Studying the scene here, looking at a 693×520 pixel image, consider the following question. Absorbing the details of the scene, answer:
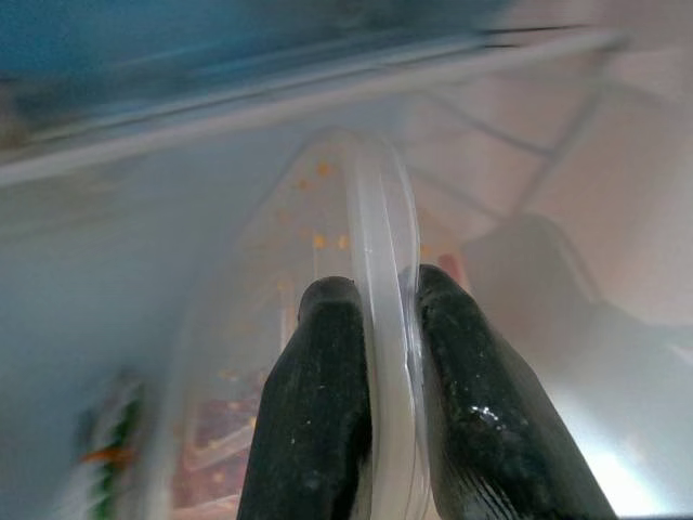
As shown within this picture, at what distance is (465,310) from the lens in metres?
0.073

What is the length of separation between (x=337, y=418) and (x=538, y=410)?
0.028 meters

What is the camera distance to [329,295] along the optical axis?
0.077m

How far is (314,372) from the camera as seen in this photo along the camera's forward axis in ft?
0.209

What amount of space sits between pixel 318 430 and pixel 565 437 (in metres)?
0.033

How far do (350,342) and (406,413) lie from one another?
1.6 centimetres

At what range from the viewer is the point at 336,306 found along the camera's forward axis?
0.075 meters

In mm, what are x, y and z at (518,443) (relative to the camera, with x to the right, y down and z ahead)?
(22, 24, 56)

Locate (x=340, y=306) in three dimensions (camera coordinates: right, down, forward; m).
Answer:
(-0.001, 0.009, 0.075)

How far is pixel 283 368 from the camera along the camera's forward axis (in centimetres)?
6.7

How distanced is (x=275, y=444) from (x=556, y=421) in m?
0.038

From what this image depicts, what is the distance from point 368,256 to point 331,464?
0.139 feet

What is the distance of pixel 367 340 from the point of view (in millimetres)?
77

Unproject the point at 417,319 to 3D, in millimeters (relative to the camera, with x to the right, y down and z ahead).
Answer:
(13, 11, 77)

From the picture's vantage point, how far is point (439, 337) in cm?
6.9

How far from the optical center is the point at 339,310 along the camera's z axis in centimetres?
7.4

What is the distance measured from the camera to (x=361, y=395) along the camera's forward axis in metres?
0.062
